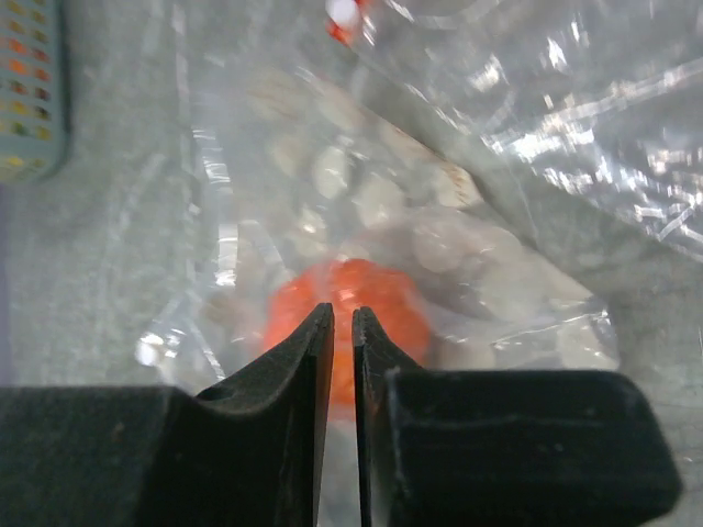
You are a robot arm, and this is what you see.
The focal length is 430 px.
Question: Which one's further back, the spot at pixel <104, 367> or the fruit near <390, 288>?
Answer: Probably the spot at pixel <104, 367>.

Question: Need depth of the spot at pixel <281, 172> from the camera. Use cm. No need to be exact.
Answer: It's about 29 cm away.

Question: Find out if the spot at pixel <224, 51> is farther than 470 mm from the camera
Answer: no

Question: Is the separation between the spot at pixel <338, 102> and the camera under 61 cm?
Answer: yes

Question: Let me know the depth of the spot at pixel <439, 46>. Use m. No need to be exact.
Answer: It's roughly 0.22 m from the lens.

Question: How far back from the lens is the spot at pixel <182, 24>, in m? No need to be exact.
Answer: Close to 0.36 m.

